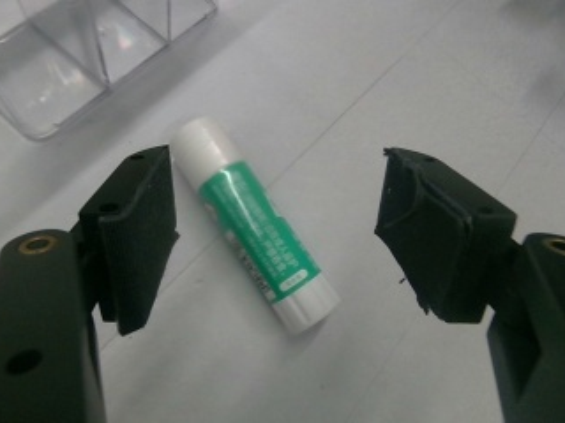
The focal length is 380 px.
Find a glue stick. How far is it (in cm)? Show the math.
Position in the image: (281, 268)
Endpoints: (183, 125), (317, 320)
Apparent size = sqrt((317 - 183)^2 + (320 - 125)^2) = 237 px
Actual size ≈ 9.7 cm
Depth = focal length * actual size / apparent size = 380 * 9.7 / 237 = 15.6 cm
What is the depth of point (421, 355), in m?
0.17
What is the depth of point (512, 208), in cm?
21.3
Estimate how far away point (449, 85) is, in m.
0.24
